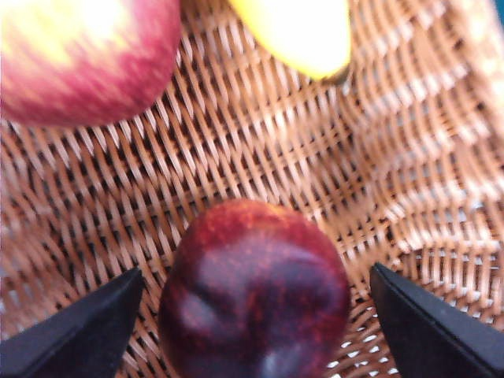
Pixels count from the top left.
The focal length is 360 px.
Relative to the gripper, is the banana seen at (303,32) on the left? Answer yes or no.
No.
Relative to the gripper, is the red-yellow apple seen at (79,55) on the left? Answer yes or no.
Yes.
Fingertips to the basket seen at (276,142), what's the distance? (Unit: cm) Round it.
Approximately 6 centimeters.
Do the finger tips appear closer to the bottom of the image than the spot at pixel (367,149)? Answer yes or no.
Yes.
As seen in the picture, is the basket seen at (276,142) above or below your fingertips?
The basket seen at (276,142) appears above the fingertips in the picture.
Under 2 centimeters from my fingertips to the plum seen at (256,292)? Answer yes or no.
No.
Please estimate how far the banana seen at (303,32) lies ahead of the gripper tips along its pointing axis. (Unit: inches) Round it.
Approximately 1 inch.
